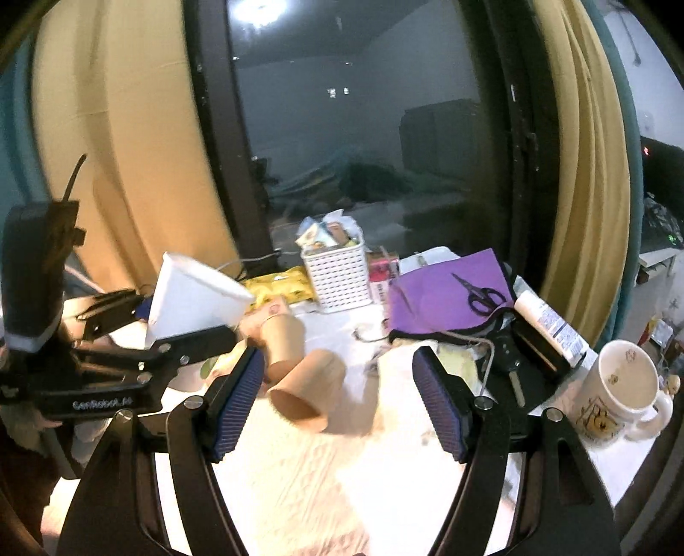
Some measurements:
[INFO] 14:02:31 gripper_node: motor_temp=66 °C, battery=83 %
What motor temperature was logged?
66 °C
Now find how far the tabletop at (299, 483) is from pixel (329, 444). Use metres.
approximately 0.057 meters
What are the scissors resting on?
The scissors are resting on a flat purple item.
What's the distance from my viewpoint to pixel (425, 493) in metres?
approximately 0.175 meters
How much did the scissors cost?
The photo can't show that.
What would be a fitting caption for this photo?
Robotic grippers reach over a cluttered table beside a dark window.
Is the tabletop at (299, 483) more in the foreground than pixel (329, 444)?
yes
